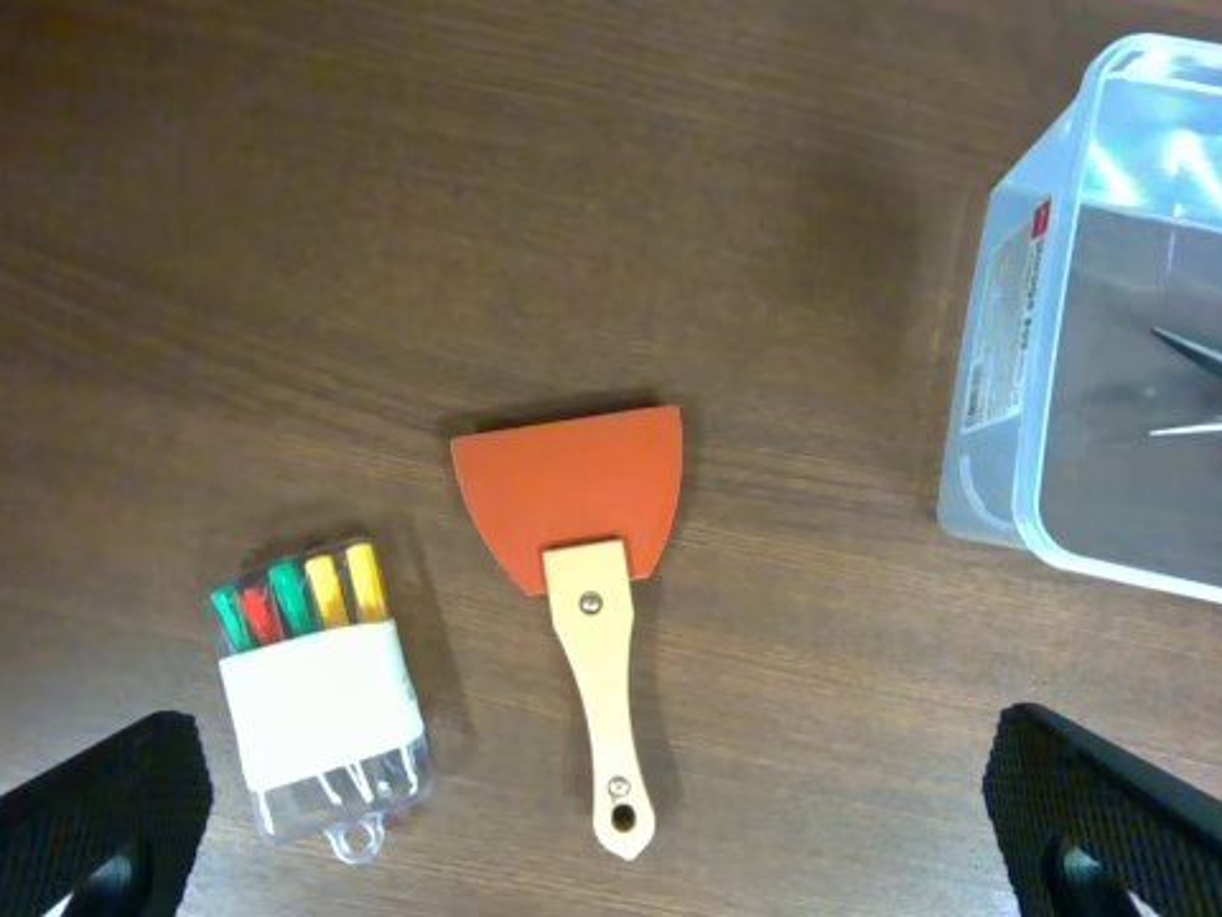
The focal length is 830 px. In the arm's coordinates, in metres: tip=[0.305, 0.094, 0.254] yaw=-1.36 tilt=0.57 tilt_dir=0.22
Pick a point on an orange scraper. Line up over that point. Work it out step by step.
Orange scraper: at (568, 485)
Where the gripper would land: (605, 610)
Offset right in the picture ≈ -0.016 m
Offset up in the picture ≈ 0.051 m
Picture right, in the arm's axes = (cos(yaw), sin(yaw)) = (cos(-1.36), sin(-1.36)) = (0.209, -0.978)
Picture up, in the arm's axes = (-sin(yaw), cos(yaw)) = (0.978, 0.209)
Move = offset right × picture right + offset up × picture up = -0.016 × (0.209, -0.978) + 0.051 × (0.978, 0.209) = (0.047, 0.026) m
New position = tip + move = (0.305, 0.094) + (0.047, 0.026) = (0.352, 0.120) m
Distance to move = √(0.047² + 0.026²) = 0.054 m
Lined up to begin with (within 0.02 m)? 0.054 ≥ 0.02, so no
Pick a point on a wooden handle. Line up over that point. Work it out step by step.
Wooden handle: at (586, 571)
Where the gripper would land: (605, 610)
Offset right in the picture ≈ -0.008 m
Offset up in the picture ≈ 0.016 m
Picture right, in the arm's axes = (cos(yaw), sin(yaw)) = (cos(-1.36), sin(-1.36)) = (0.209, -0.978)
Picture up, in the arm's axes = (-sin(yaw), cos(yaw)) = (0.978, 0.209)
Move = offset right × picture right + offset up × picture up = -0.008 × (0.209, -0.978) + 0.016 × (0.978, 0.209) = (0.014, 0.011) m
New position = tip + move = (0.305, 0.094) + (0.014, 0.011) = (0.319, 0.105) m
Distance to move = √(0.014² + 0.011²) = 0.018 m
Lined up to begin with (within 0.02 m)? 0.018 < 0.02, so yes
